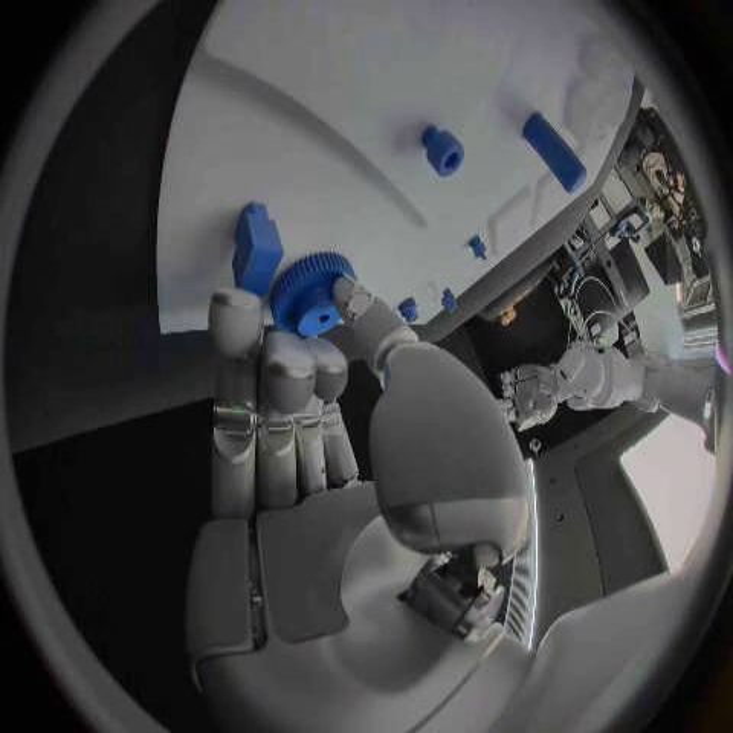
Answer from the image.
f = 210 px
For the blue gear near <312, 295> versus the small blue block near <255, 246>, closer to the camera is the small blue block.
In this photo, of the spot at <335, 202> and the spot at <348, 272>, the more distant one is the spot at <348, 272>.
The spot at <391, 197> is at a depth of 0.10 meters.
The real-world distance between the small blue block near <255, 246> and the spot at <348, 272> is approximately 0.07 meters.
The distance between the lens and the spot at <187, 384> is 0.15 meters.
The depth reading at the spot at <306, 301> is 0.12 meters.
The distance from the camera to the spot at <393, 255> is 0.15 meters.
